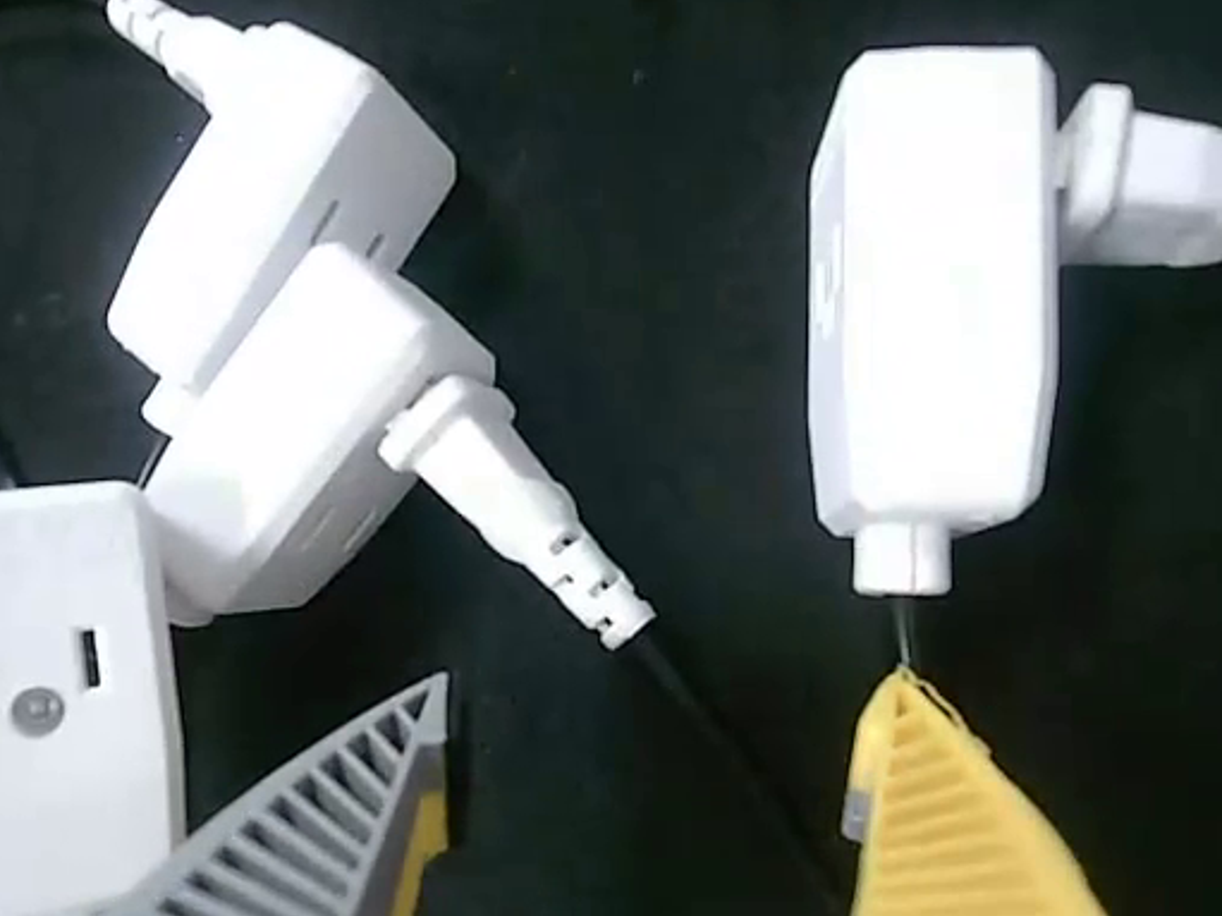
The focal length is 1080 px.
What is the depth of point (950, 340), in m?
0.11
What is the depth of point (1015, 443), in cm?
10.4
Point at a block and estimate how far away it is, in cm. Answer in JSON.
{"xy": [27, 697], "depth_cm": 12.0}
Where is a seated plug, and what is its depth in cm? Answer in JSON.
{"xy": [1184, 182], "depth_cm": 10.9}
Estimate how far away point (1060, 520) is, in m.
0.13
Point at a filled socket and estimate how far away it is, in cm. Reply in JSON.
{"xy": [933, 312], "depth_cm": 10.7}
